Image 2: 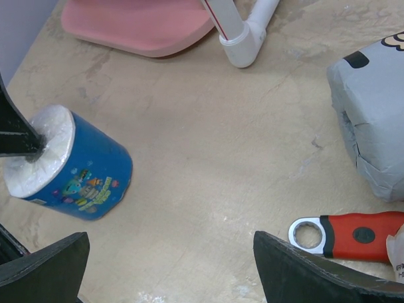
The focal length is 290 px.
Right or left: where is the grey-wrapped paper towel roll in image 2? right
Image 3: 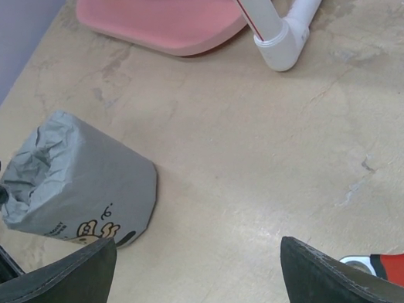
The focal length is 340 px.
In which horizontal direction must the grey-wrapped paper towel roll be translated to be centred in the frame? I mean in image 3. right
